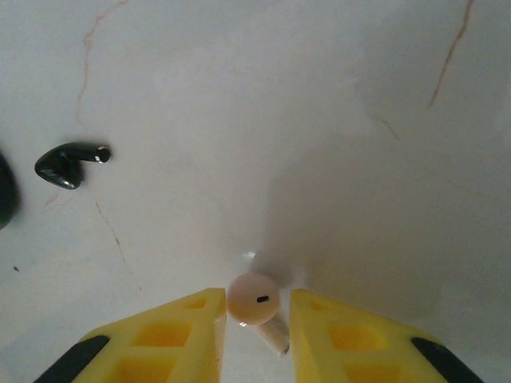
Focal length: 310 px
Would lining up on the black earbud at pixel (59, 167) mean heading right? Return a boolean.
Answer:
false
up/down in my cam frame to face the black earbud at pixel (59, 167)
Answer:
Judging by the wrist camera, the tool tip reaches alignment with the black earbud at pixel (59, 167) by moving up.
